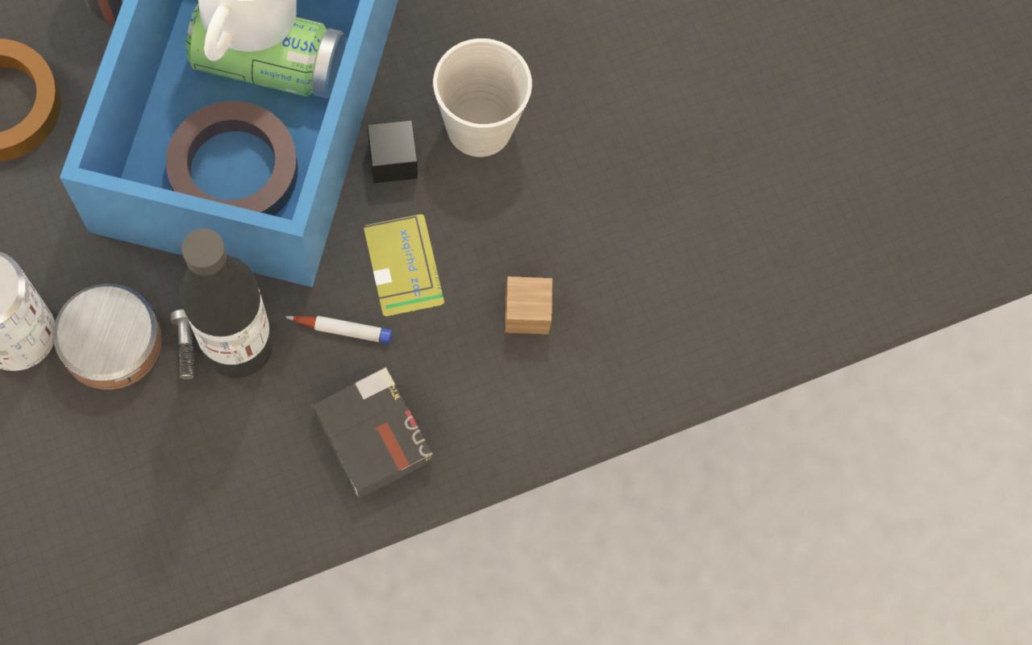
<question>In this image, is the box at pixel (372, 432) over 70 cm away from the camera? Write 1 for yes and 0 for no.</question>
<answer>1</answer>
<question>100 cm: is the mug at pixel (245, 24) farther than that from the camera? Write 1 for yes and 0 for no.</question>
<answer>1</answer>
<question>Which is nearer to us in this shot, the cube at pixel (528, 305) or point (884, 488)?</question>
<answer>the cube at pixel (528, 305)</answer>
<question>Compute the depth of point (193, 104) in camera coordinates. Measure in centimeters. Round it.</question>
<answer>147 cm</answer>
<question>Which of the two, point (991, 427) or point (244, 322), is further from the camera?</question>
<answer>point (991, 427)</answer>
